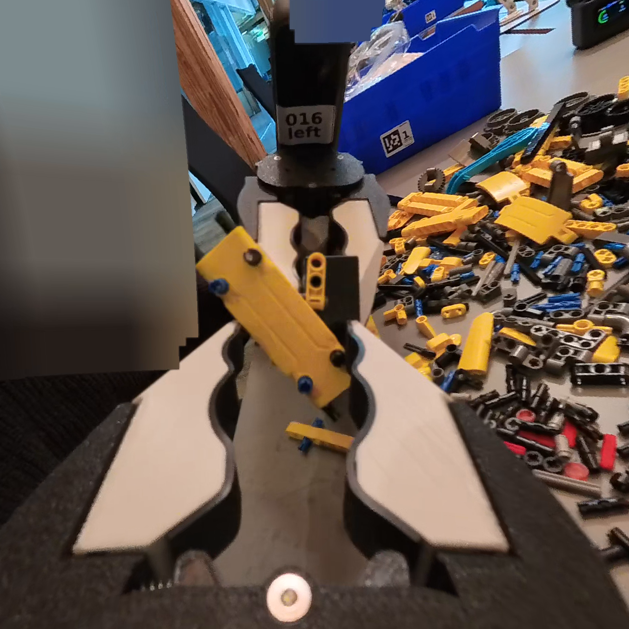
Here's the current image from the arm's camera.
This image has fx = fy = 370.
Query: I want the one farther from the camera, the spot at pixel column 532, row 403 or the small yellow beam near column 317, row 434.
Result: small yellow beam near column 317, row 434
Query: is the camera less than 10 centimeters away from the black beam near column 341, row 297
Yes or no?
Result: No
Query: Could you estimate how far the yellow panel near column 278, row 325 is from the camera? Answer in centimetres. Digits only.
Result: 14.5
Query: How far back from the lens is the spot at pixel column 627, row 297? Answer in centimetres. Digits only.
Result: 20.7
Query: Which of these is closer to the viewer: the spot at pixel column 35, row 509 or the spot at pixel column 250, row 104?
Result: spot at pixel column 35, row 509
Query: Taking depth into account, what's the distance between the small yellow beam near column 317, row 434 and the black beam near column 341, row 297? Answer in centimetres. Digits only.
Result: 9.9
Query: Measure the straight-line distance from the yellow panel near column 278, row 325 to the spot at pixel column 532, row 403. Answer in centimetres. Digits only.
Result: 13.0
